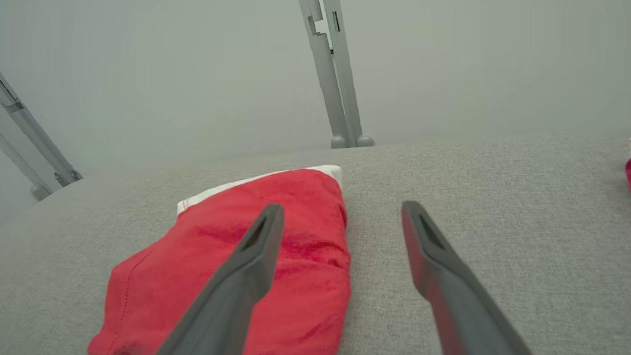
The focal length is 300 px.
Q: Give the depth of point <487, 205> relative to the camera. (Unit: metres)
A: 0.237 m
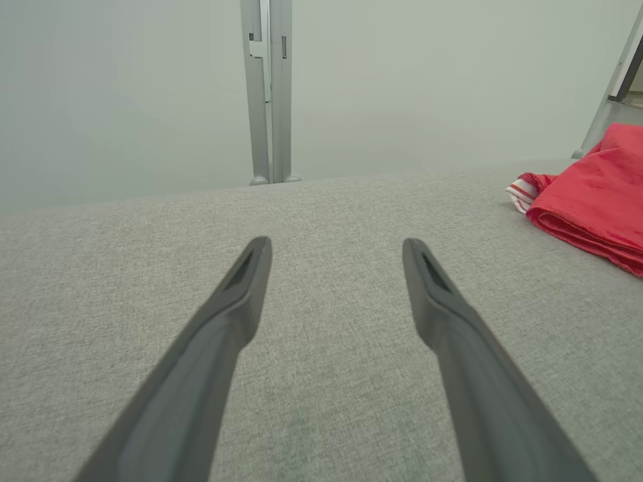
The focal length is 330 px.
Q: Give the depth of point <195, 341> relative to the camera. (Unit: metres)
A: 0.068 m
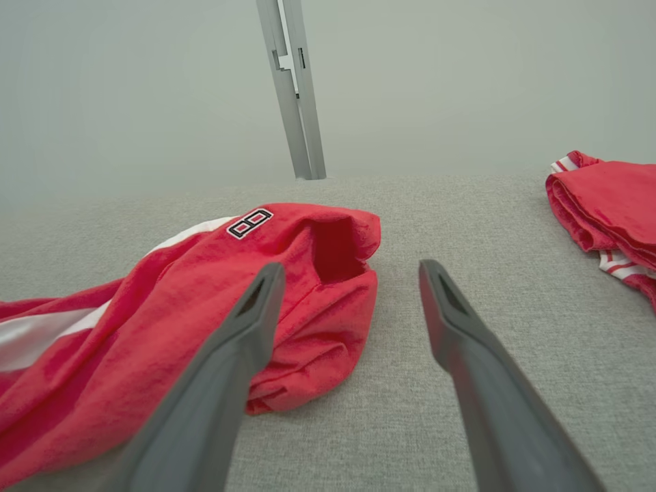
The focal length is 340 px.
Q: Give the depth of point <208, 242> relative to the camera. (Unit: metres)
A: 0.197 m
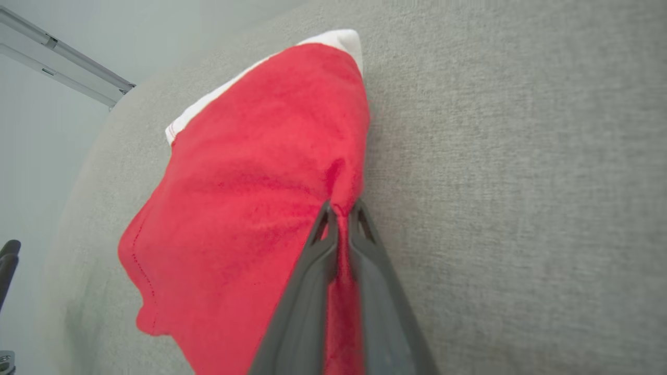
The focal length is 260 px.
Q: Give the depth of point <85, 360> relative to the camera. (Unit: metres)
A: 0.243 m
